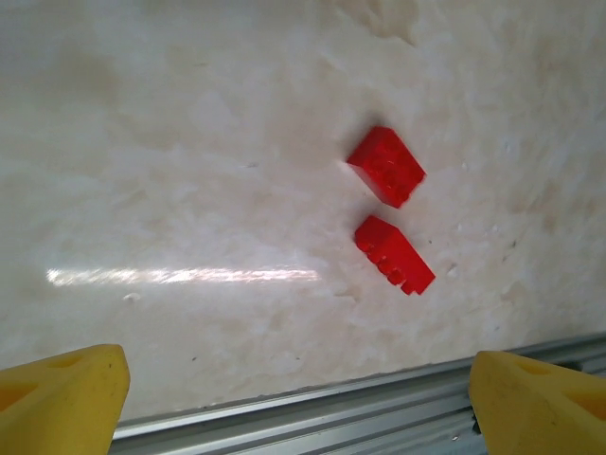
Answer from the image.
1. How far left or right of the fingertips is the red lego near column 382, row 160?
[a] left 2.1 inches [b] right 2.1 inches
b
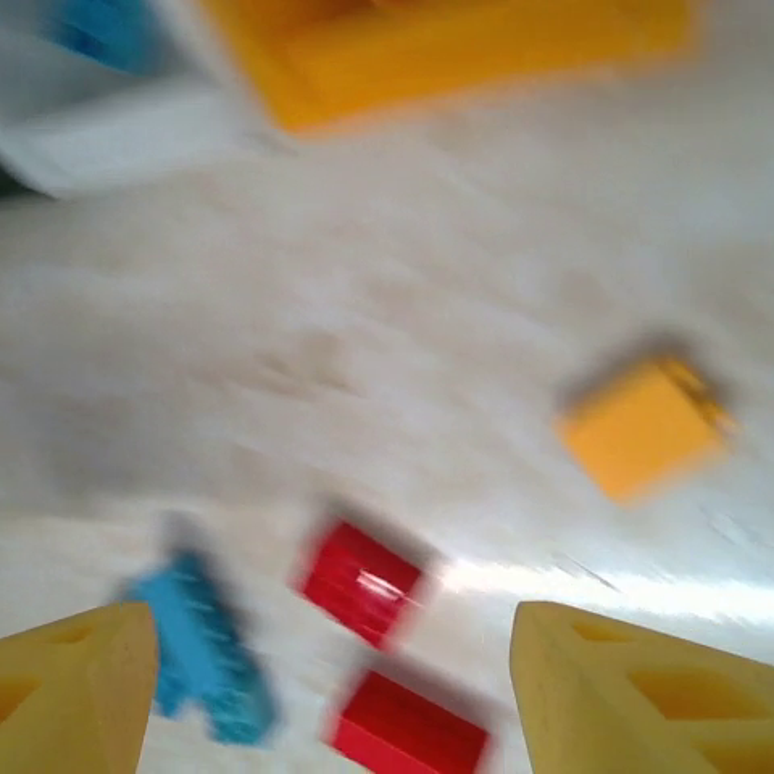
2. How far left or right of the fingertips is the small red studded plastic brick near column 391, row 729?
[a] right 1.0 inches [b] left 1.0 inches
a
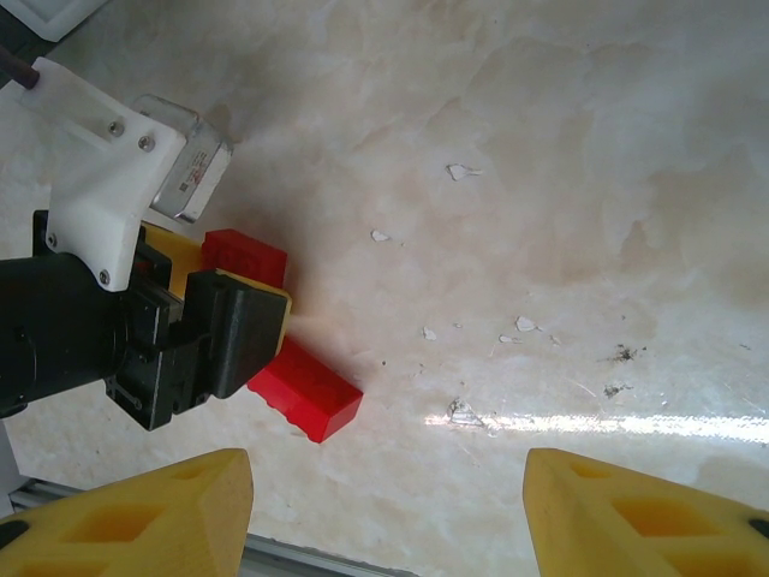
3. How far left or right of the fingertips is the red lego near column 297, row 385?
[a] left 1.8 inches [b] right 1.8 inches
a
